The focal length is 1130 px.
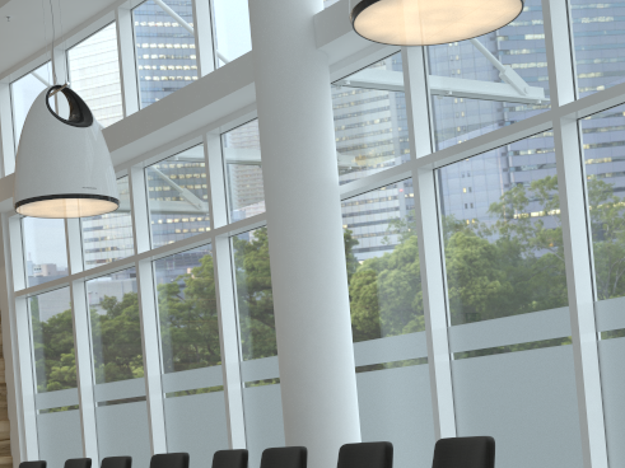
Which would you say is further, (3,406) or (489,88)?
(3,406)

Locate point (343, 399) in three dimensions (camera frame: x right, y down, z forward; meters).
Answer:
(0.26, 1.40, 9.46)

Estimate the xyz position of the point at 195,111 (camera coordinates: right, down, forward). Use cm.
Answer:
(-116, -120, 1156)

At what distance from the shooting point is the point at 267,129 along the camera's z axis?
9.88m

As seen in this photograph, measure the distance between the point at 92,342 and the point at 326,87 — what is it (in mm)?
5757

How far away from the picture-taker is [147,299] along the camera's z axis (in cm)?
1311

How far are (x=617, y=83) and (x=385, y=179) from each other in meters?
2.45

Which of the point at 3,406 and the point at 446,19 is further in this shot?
the point at 3,406

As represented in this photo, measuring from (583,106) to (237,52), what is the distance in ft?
16.1

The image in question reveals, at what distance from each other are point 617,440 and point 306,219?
3286mm

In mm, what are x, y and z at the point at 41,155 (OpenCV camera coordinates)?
(-2198, -620, 9422)

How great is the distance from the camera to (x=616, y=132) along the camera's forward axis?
7.93 metres

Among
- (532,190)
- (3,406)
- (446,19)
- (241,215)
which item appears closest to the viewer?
(446,19)

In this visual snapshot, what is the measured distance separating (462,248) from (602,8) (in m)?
2.16

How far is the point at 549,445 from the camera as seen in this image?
8.31m

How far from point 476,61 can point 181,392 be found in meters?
5.47

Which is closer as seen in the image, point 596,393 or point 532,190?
point 596,393

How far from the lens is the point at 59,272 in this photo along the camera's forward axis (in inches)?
587

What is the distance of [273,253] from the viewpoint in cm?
978

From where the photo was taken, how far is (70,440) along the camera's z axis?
47.8ft

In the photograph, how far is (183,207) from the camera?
41.7 ft

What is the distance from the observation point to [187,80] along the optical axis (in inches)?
501

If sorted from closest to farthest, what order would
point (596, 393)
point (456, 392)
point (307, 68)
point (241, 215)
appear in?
point (596, 393) → point (456, 392) → point (307, 68) → point (241, 215)
